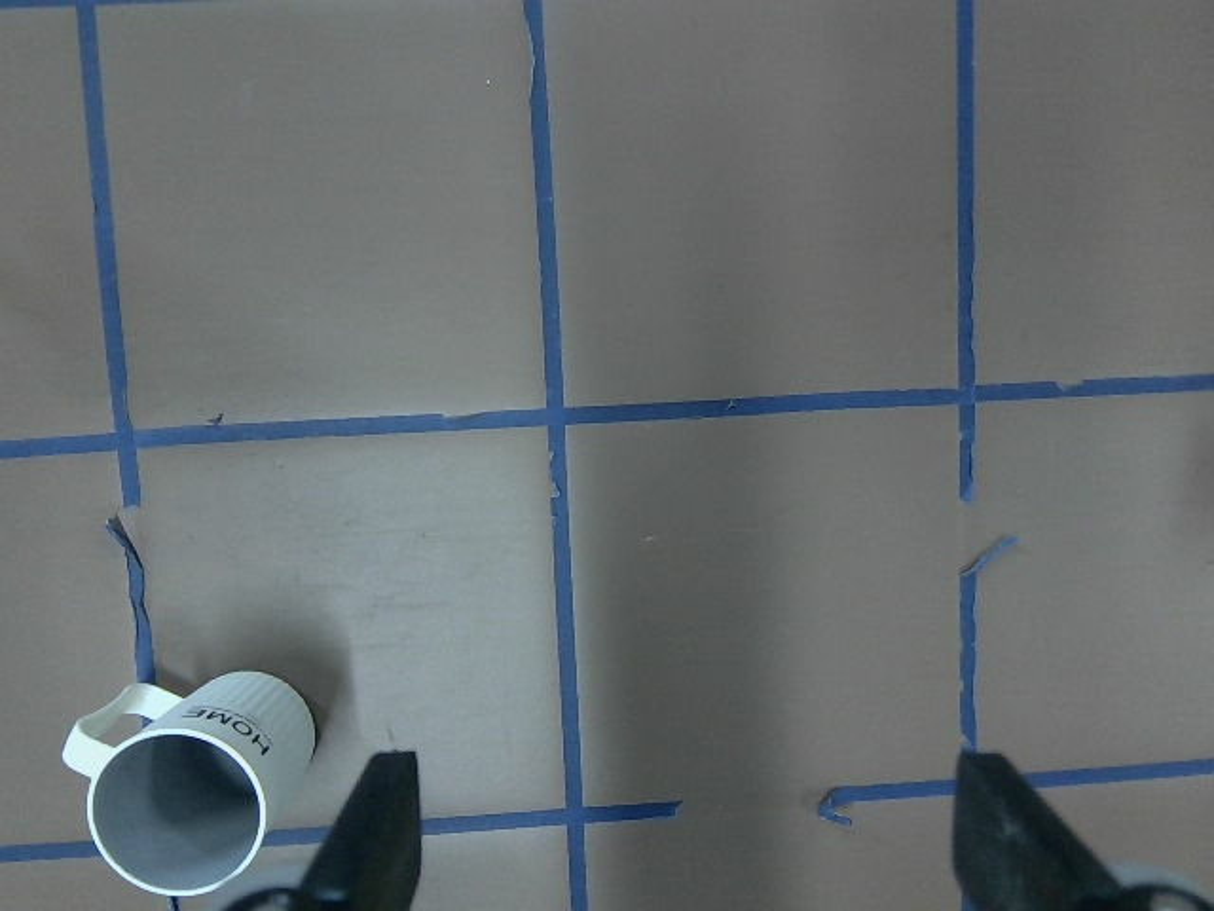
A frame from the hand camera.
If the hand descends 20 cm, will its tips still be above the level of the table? Yes
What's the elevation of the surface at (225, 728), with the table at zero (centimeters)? 8.3 cm
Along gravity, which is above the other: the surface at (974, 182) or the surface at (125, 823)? The surface at (125, 823)
